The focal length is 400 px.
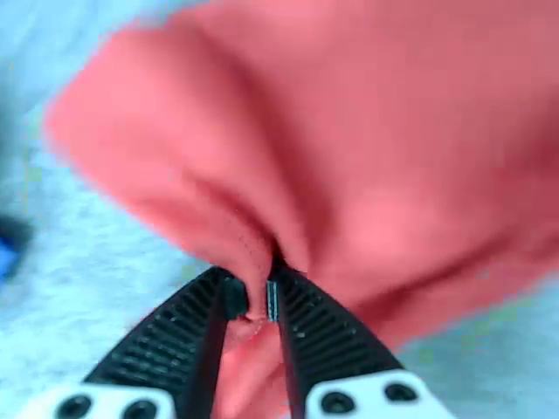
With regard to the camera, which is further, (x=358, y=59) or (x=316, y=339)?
(x=358, y=59)

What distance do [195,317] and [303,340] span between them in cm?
2.7

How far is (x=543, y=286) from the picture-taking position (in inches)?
6.93

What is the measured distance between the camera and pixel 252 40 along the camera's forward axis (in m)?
0.13

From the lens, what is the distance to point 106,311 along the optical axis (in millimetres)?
180

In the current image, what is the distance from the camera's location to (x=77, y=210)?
0.534 ft

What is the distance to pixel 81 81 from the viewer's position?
0.13 m

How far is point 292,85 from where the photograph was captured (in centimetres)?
13.5

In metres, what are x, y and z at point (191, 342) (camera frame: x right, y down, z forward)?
(-0.017, 0.031, 0.090)

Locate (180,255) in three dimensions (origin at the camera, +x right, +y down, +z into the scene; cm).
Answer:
(-3.8, 2.2, 17.0)

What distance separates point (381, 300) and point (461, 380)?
0.07m

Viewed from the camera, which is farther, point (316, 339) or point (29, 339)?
point (29, 339)

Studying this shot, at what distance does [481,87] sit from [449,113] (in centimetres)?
1.3

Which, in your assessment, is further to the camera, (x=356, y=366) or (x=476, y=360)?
(x=476, y=360)

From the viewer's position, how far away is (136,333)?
0.300ft

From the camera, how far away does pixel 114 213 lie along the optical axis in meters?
0.16

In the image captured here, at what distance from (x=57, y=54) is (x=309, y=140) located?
0.09 m

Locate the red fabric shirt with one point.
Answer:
(366, 156)
